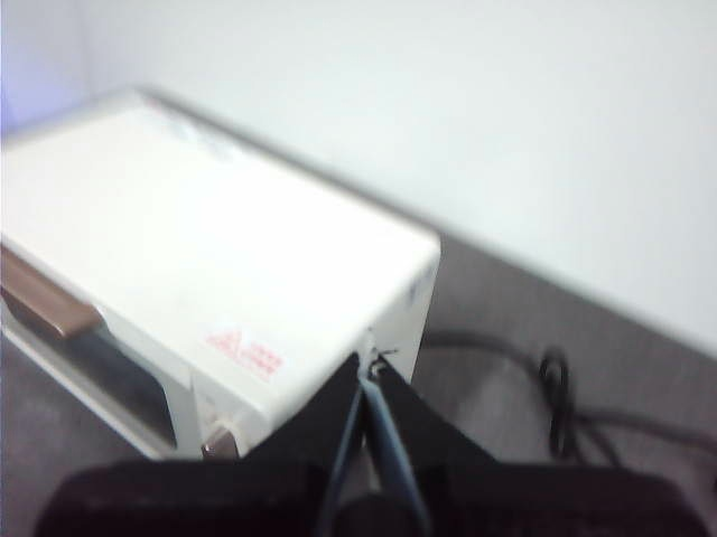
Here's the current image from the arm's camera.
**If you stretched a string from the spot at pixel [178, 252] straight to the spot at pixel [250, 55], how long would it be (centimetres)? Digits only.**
54.9

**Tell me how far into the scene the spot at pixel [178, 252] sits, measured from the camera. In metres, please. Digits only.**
0.355

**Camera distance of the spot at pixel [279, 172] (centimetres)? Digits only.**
45.0

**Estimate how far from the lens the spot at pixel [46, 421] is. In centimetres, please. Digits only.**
46.6

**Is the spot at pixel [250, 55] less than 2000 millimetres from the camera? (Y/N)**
Y

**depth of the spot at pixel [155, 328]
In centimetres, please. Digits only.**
30.3

